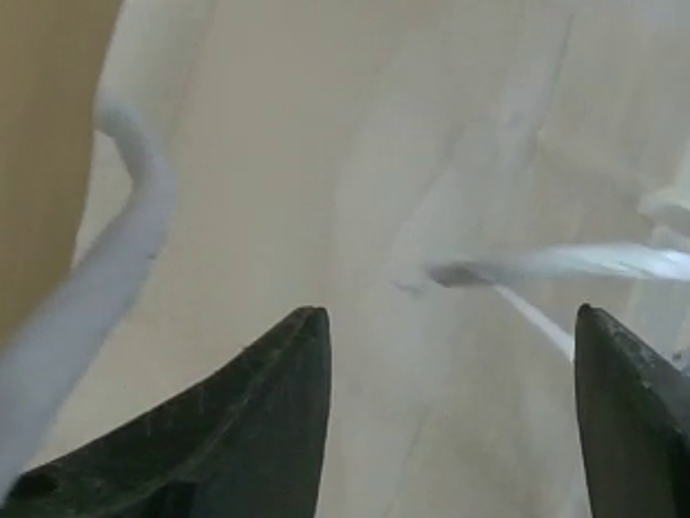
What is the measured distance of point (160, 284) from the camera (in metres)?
0.414

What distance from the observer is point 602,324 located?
129 mm

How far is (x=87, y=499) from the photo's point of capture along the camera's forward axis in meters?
0.074

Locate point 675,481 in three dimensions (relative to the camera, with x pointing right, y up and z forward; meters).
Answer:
(0.031, -0.021, 0.079)

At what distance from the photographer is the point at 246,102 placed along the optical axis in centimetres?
39.8

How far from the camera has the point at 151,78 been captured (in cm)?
37.6

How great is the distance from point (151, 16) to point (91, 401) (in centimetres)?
17.8

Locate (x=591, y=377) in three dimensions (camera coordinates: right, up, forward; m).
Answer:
(0.036, -0.017, 0.125)

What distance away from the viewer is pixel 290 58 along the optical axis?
39.0 cm

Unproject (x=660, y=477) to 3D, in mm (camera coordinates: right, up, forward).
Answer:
(31, -22, 84)

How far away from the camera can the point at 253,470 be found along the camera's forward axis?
95 mm

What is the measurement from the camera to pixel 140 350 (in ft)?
1.386

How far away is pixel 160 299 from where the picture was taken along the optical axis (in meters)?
0.417
